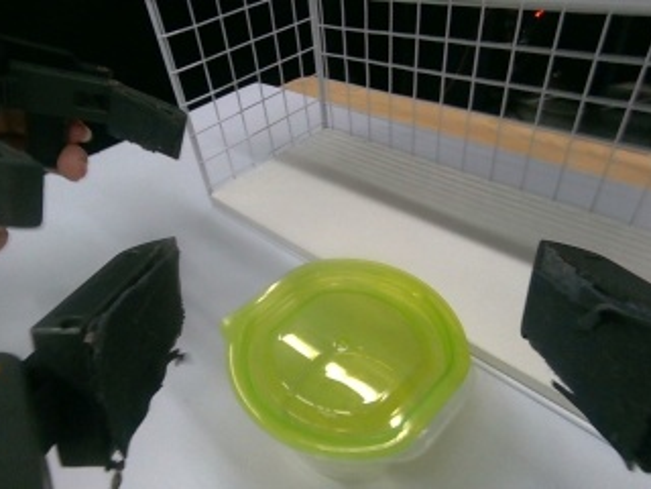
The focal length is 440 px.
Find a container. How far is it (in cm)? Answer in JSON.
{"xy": [346, 361], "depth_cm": 19.9}
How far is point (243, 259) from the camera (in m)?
0.346
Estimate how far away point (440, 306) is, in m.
0.207
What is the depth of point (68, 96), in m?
0.205
